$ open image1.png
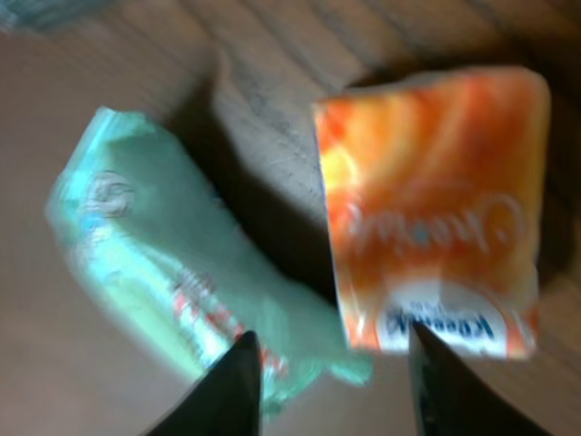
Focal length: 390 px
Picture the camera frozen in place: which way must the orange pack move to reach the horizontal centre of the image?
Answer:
Left
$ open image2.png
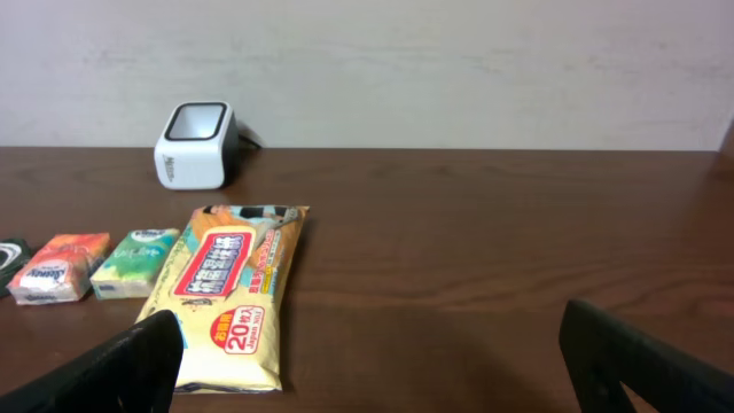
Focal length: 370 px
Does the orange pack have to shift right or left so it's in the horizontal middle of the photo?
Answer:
Right
